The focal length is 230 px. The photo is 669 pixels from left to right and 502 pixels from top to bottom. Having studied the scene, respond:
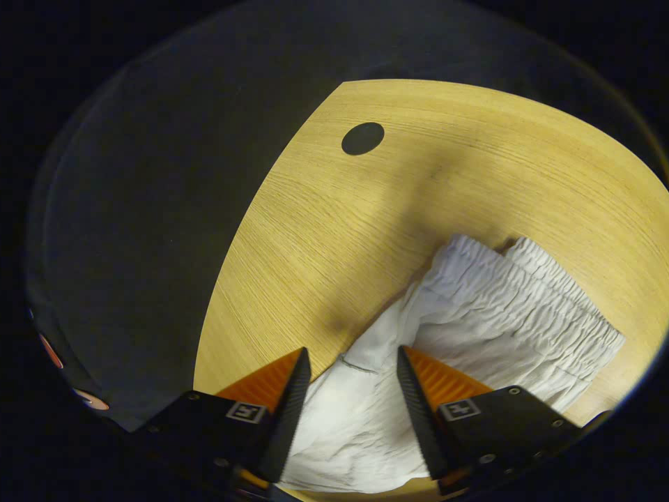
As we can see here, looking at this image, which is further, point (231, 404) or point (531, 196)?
point (531, 196)

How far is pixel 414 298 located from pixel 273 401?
0.382 ft

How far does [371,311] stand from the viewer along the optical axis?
183 mm

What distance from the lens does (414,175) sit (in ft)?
0.62

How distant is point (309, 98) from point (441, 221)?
0.32 metres

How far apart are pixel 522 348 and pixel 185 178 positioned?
0.39m

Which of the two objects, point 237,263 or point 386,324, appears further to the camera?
point 237,263

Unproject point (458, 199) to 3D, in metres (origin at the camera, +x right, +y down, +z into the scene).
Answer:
(0.102, -0.049, 0.161)

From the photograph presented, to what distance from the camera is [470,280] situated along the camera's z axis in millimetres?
127

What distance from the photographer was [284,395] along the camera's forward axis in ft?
0.27

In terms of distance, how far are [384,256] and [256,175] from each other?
0.26 m

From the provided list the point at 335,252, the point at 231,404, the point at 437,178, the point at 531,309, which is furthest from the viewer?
the point at 335,252

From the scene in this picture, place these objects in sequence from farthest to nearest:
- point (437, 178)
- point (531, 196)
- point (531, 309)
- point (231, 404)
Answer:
point (437, 178)
point (531, 196)
point (531, 309)
point (231, 404)

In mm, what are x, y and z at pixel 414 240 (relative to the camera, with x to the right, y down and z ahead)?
(66, -10, 176)

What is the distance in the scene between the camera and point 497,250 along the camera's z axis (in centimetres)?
13.4

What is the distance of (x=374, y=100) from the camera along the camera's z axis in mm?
249

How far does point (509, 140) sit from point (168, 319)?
0.55 metres

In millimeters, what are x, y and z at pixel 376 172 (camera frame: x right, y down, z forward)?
(43, -92, 216)

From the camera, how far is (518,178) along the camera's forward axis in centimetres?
13.1

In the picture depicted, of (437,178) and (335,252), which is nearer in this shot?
(437,178)

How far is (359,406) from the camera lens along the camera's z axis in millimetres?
154

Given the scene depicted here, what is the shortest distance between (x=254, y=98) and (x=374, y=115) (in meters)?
0.17

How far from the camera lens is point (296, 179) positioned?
0.29 m
